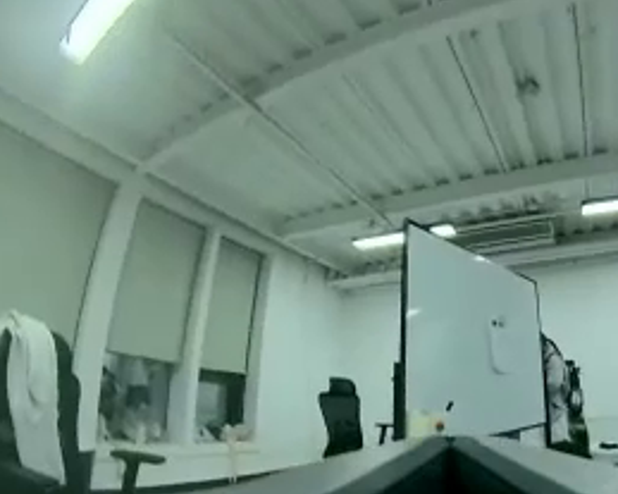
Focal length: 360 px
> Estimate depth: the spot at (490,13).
1.35 m
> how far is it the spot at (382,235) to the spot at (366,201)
0.48 m
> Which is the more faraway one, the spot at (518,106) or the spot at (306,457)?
the spot at (306,457)
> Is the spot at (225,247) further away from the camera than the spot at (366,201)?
yes
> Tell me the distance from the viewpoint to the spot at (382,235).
3.58 m
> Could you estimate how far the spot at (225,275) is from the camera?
4.05 m
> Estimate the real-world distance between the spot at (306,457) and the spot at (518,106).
4.27 m
